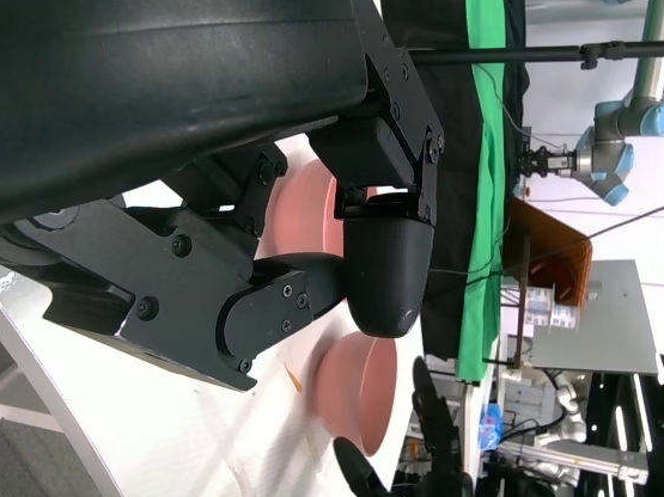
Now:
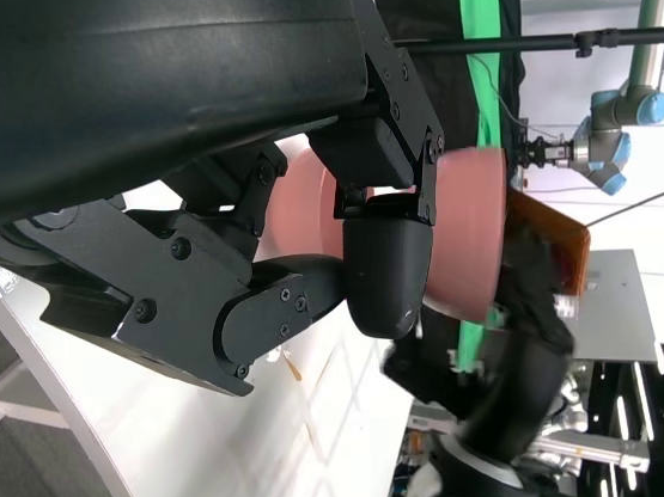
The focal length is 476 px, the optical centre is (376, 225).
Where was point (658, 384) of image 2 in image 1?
[657, 395]
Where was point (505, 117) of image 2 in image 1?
[508, 126]
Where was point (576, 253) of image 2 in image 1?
[577, 264]
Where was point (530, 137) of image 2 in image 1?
[533, 147]
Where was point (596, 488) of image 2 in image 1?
out of view
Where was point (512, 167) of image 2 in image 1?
[514, 176]
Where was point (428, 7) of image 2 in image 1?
[434, 16]
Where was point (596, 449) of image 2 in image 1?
[594, 460]
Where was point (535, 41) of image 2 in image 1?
[540, 52]
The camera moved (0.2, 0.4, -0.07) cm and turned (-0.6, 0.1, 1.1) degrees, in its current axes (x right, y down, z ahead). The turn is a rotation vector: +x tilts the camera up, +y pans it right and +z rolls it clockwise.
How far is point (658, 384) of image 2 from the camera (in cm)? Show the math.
In image 1: (657, 395)
Lens distortion: small
Without the rotation = (657, 395) rotated by (0.6, -0.1, -1.1) degrees = (658, 384)
Parallax in x = 658 - 658 = 0 px, too small to triangulate
Estimated depth: about 454.7 cm
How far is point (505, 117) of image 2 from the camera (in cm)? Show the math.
In image 1: (508, 126)
Lens distortion: small
Without the rotation = (508, 126) rotated by (0.6, -0.1, -1.1) degrees = (505, 118)
Parallax in y = 118 - 117 = 1 px, too small to triangulate
Estimated depth: about 117.3 cm
